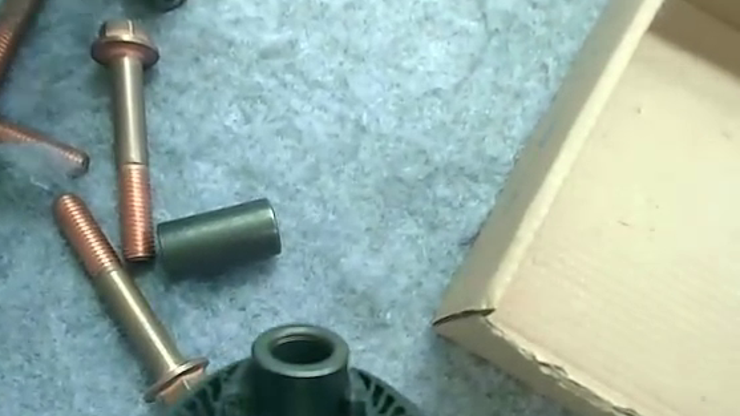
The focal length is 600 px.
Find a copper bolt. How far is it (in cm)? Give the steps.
Pixel: (124, 48)
Opposite edges: (125, 20), (125, 258)
Span in pixels = 258 − 20 = 238 px
True span ≈ 7.3 cm
Distance = focal length × true span ÷ span in pixels = 600 × 7.3 ÷ 238 = 18.4 cm
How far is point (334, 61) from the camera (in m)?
0.20
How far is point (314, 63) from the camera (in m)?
0.20
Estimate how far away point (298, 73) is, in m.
0.20
